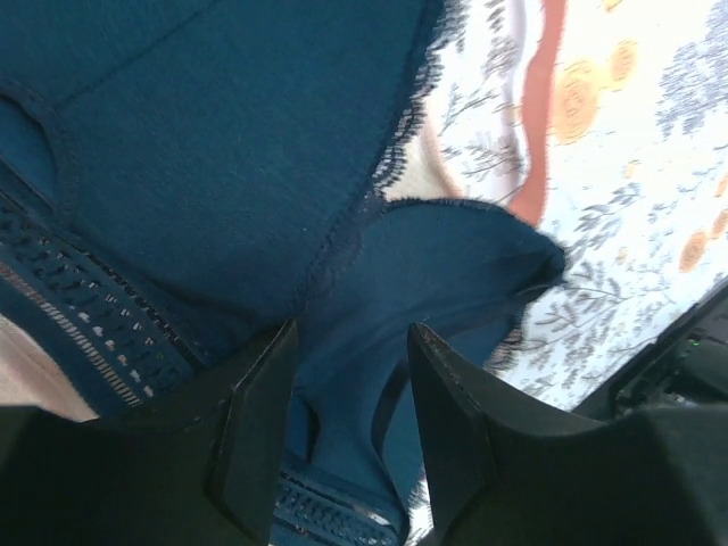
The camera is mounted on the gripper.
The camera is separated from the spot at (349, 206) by 13.6 centimeters.
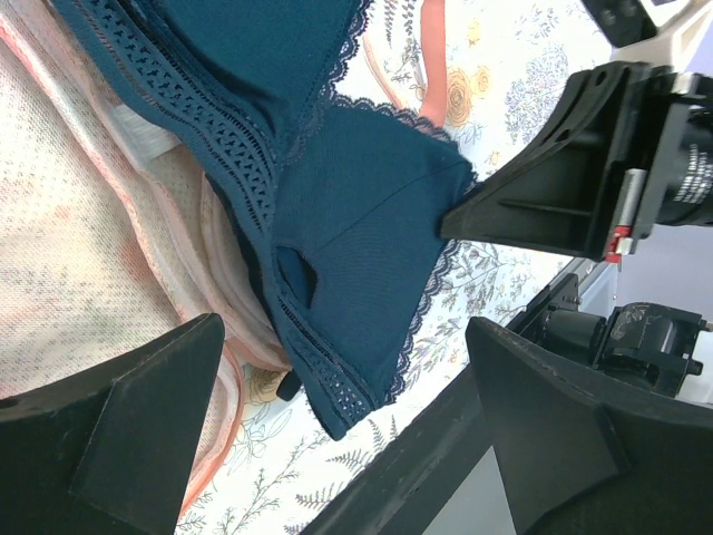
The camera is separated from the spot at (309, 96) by 17.4 centimeters.
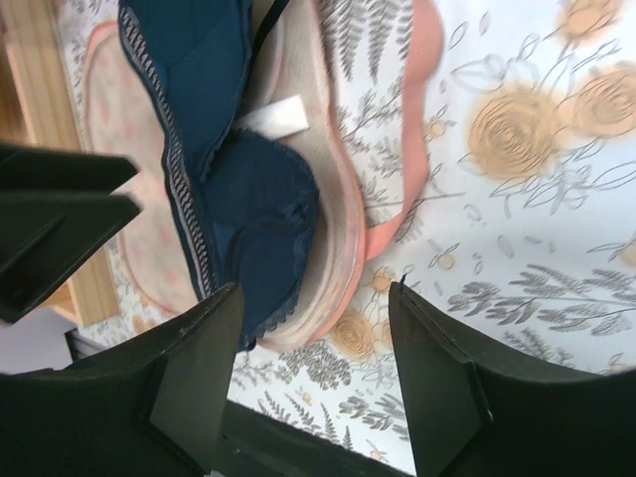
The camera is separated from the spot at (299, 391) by 34.6 centimeters.
